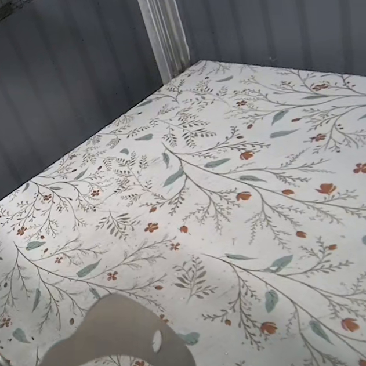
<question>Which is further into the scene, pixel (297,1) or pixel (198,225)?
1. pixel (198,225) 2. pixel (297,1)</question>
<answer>2. pixel (297,1)</answer>
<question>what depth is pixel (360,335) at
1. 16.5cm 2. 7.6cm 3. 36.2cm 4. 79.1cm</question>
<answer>3. 36.2cm</answer>
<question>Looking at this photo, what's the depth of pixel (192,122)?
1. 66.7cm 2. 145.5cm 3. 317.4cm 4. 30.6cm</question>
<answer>1. 66.7cm</answer>
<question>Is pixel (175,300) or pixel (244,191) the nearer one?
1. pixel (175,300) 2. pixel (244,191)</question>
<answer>1. pixel (175,300)</answer>
